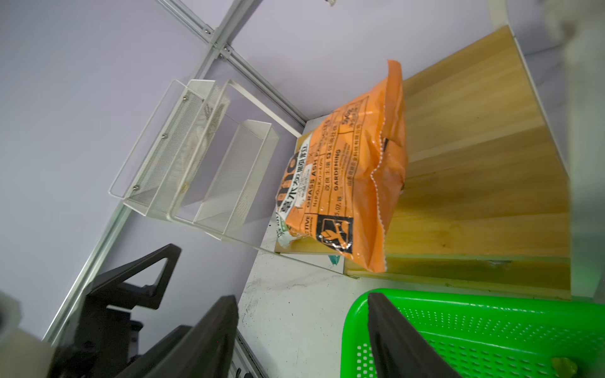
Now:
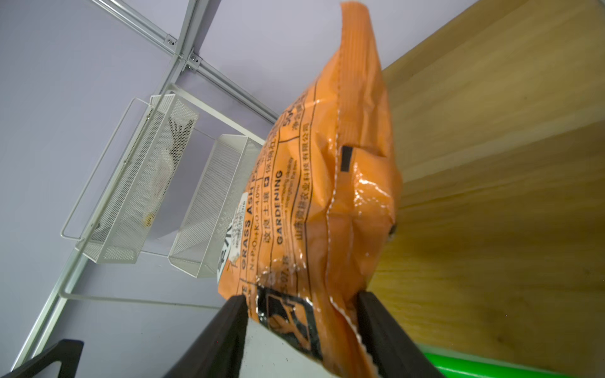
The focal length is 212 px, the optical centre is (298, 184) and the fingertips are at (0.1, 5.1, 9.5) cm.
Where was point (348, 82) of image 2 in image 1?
[388, 104]
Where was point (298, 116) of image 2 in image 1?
[353, 120]
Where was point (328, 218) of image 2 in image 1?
[371, 175]
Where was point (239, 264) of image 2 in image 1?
[305, 205]
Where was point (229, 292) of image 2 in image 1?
[295, 222]
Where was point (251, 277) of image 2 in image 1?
[314, 210]
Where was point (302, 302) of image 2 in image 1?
[347, 220]
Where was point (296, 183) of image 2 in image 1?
[348, 156]
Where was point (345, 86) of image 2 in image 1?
[387, 107]
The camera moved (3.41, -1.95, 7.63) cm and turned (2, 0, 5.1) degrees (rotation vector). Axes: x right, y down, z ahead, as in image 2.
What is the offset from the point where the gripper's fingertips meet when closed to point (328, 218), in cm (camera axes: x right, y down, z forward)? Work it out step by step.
Same point in image 1: (371, 175)
Lens distortion: small, but non-square pixels can throw off triangulation
Depth by eye ≈ 7.7 cm
Right of the camera = (x - centre x) × depth / focal length = (328 - 298) × 7.7 / 212 = 1.1 cm
Down from the camera = (y - centre y) × depth / focal length = (218 - 184) × 7.7 / 212 = 1.2 cm
Offset = (right, down, depth) - fingertips = (1.1, 1.2, 7.7) - (0.1, 5.1, 9.5) = (1.0, -3.9, -1.8) cm
Between the fingers? no
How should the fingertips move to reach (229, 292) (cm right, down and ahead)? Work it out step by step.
Same point in image 1: (295, 222)
Lens distortion: small
With the camera's turn undone = (295, 222) rotated by (-2, 0, -5.1) degrees = (299, 230)
Parallax in x = 299 - 229 = 70 px
Pixels from centre = 299 - 298 = 1 px
Depth = (focal length × move right - pixels from centre × move ahead) / parallax = (212 × 3.41 - 1 × 7.63) / 70 = (722.92 - 7.63) / 70 = 715.29 / 70 = 10.2 cm
Right of the camera ≈ -3.3 cm
Down from the camera ≈ 4.8 cm
Offset = (right, down, depth) - fingertips = (-3.3, 4.8, 10.2) - (0.1, 5.1, 9.5) = (-3.4, -0.3, 0.7) cm
Between the fingers? maybe
